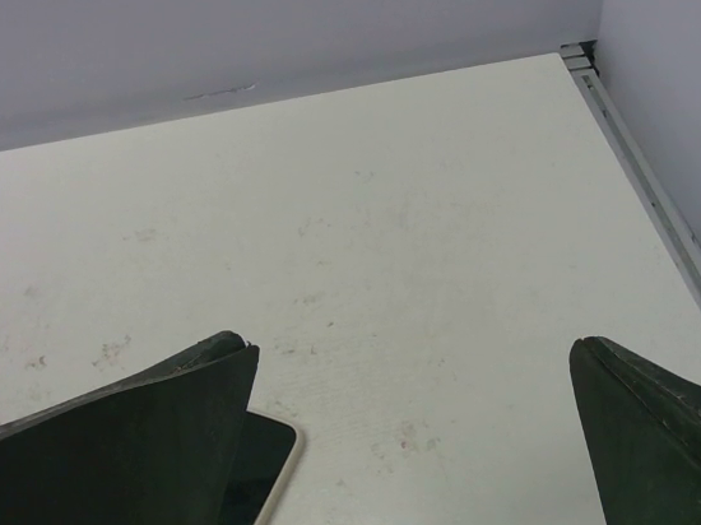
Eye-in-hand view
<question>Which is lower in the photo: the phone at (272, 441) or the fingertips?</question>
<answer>the phone at (272, 441)</answer>
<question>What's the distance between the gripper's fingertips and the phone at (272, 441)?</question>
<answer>31.0cm</answer>
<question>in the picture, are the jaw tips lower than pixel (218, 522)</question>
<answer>no</answer>
